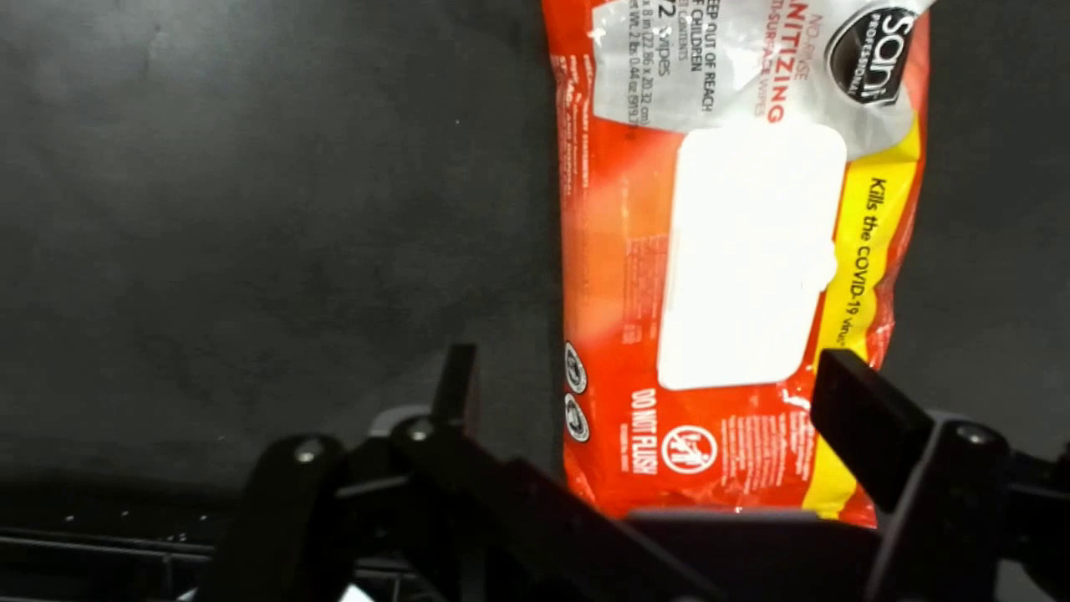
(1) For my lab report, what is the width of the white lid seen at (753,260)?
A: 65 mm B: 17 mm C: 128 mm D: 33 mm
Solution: A
